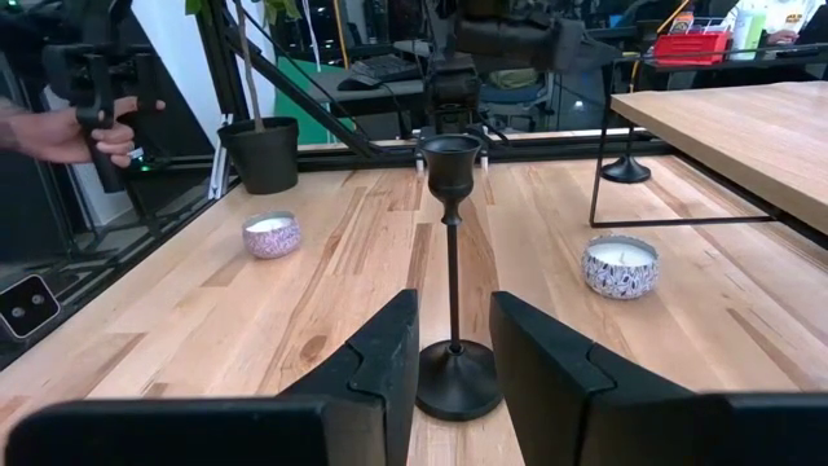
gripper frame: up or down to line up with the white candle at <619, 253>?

Down

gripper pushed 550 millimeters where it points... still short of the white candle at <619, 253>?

Nope

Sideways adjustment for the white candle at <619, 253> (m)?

Right: 0.164 meters

